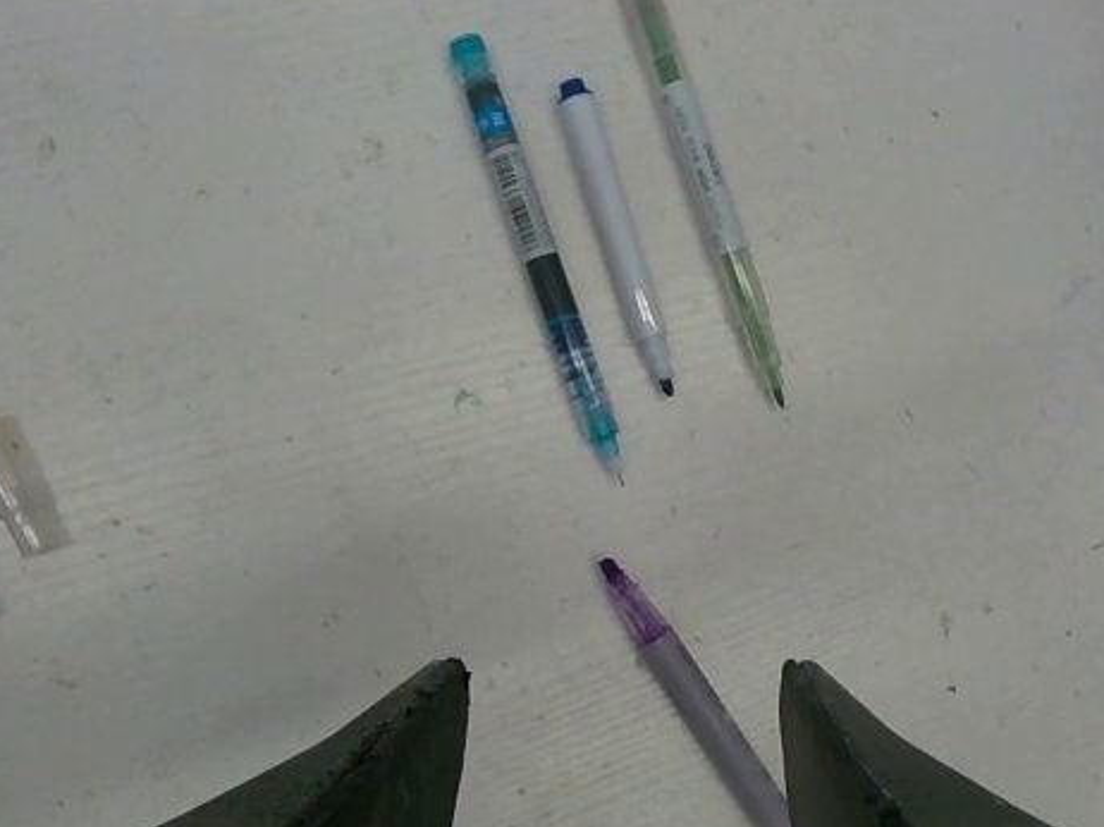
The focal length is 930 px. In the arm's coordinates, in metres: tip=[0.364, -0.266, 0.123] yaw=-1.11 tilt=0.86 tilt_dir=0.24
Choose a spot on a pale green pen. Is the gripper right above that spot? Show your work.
Pale green pen: pixel (694, 144)
Where the gripper would land: (546, 604)
Offset right in the picture ≈ 0.039 m
Offset up in the picture ≈ 0.126 m
Picture right, in the arm's axes = (cos(yaw), sin(yaw)) = (cos(-1.11), sin(-1.11)) = (0.445, -0.896)
Picture up, in the arm's axes = (-sin(yaw), cos(yaw)) = (0.896, 0.445)
Move = offset right · picture right + offset up · picture up = 0.039 · (0.445, -0.896) + 0.126 · (0.896, 0.445) = (0.130, 0.021) m
Goal = tip + move = (0.364, -0.266) + (0.130, 0.021) = (0.494, -0.245) m
Distance to move = √(0.130² + 0.021²) = 0.132 m
Lined up (within 0.02 m)? 0.132 ≥ 0.02, so no
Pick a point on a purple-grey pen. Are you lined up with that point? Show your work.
Purple-grey pen: pixel (660, 651)
Where the gripper would land: (546, 604)
Offset right in the picture ≈ 0.030 m
Offset up in the picture ≈ -0.013 m
Picture right, in the arm's axes = (cos(yaw), sin(yaw)) = (cos(-1.11), sin(-1.11)) = (0.445, -0.896)
Picture up, in the arm's axes = (-sin(yaw), cos(yaw)) = (0.896, 0.445)
Move = offset right · picture right + offset up · picture up = 0.030 · (0.445, -0.896) + (-0.013) · (0.896, 0.445) = (0.002, -0.033) m
Goal = tip + move = (0.364, -0.266) + (0.002, -0.033) = (0.366, -0.299) m
Distance to move = √(0.002² + (-0.033)²) = 0.033 m
Lined up (within 0.02 m)? 0.033 ≥ 0.02, so no
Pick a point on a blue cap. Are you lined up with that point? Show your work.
Blue cap: pixel (469, 56)
Where the gripper would land: (546, 604)
Offset right in the picture ≈ -0.022 m
Offset up in the picture ≈ 0.143 m
Picture right, in the arm's axes = (cos(yaw), sin(yaw)) = (cos(-1.11), sin(-1.11)) = (0.445, -0.896)
Picture up, in the arm's axes = (-sin(yaw), cos(yaw)) = (0.896, 0.445)
Move = offset right · picture right + offset up · picture up = -0.022 · (0.445, -0.896) + 0.143 · (0.896, 0.445) = (0.118, 0.083) m
Goal = tip + move = (0.364, -0.266) + (0.118, 0.083) = (0.482, -0.183) m
Distance to move = √(0.118² + 0.083²) = 0.144 m
Lined up (within 0.02 m)? 0.144 ≥ 0.02, so no
